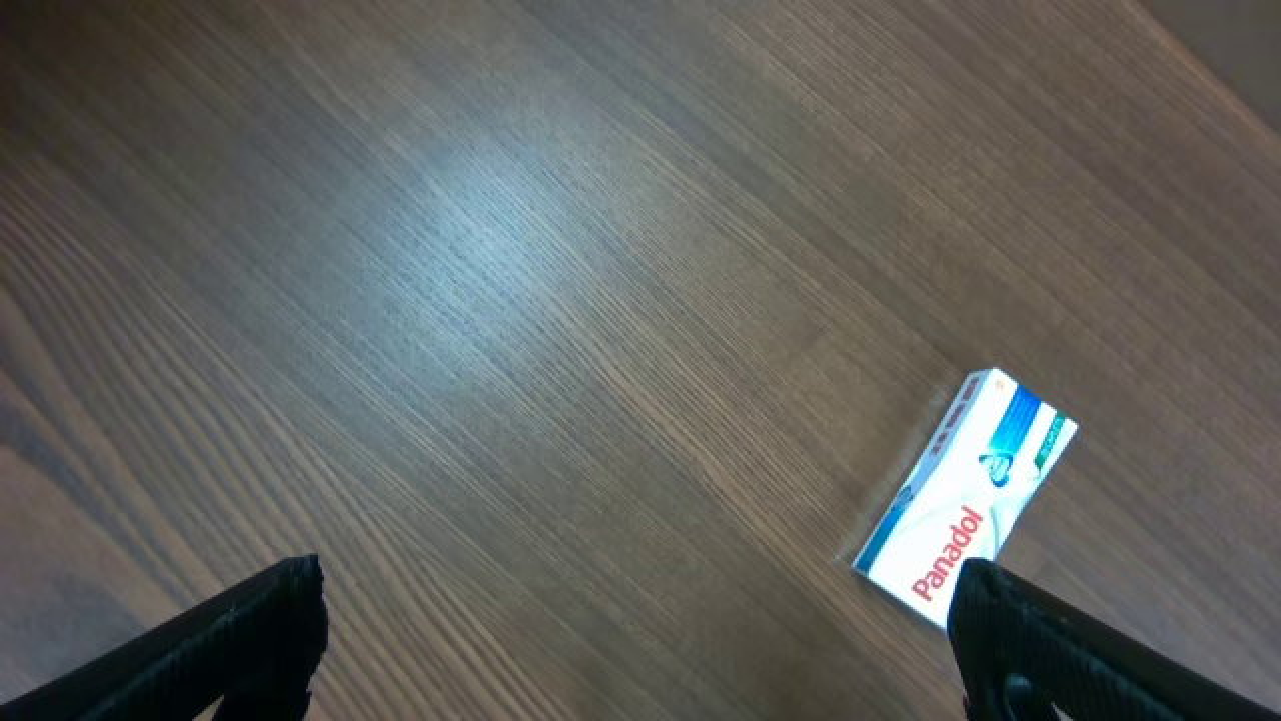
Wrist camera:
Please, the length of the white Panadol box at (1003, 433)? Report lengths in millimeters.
118 mm.

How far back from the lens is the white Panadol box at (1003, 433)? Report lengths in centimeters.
31.0 cm.

